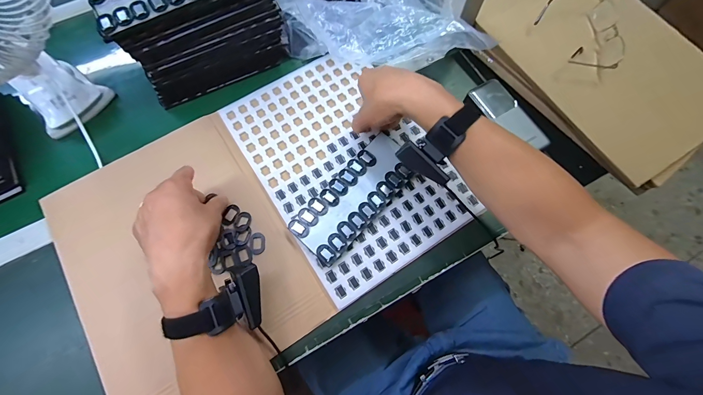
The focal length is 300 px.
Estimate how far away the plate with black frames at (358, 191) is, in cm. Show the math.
Edge pixels: (398, 145), (302, 243)
Actual size ≈ 19.5 cm
Size in pixels = √((398 - 302)² + (243 - 145)²) = 137 px
Distance from the camera = focal length × actual size / size in pixels = 300 × 19.5 / 137 = 42.7 cm
